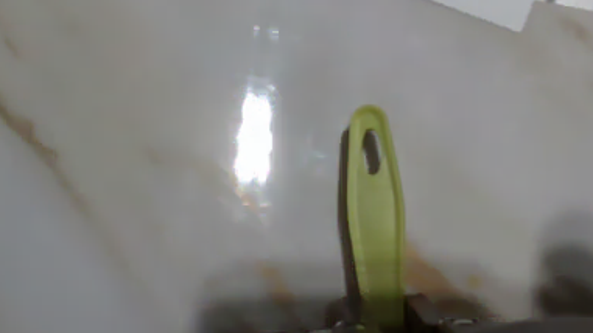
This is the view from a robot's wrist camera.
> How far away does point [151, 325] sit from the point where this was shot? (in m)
0.230 m
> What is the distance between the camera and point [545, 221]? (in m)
0.239 m
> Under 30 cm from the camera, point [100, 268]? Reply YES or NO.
YES
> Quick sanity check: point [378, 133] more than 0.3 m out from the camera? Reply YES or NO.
NO
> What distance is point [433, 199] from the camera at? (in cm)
23.8 cm
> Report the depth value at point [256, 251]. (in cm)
23.4 cm
